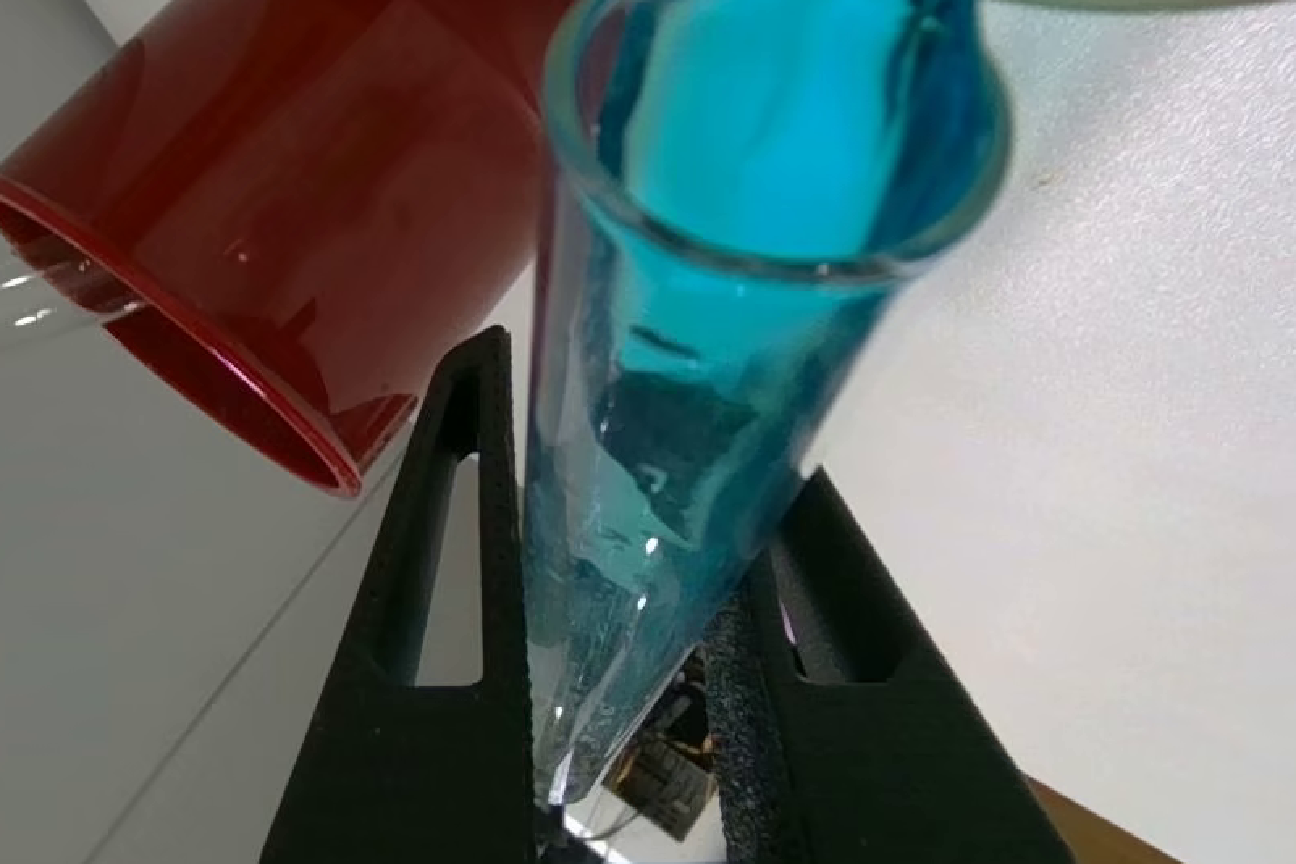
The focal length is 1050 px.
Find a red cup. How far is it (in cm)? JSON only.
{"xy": [288, 162], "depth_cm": 15.7}
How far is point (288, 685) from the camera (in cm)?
60.4
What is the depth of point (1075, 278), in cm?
16.4
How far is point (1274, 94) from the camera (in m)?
0.120
